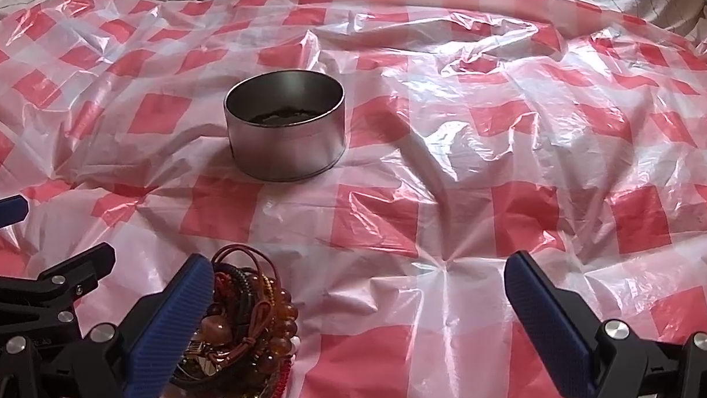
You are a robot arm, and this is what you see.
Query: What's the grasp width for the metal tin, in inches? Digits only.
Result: 3.6
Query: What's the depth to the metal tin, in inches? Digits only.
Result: 9.7
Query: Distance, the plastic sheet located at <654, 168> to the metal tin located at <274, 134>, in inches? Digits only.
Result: 12.9
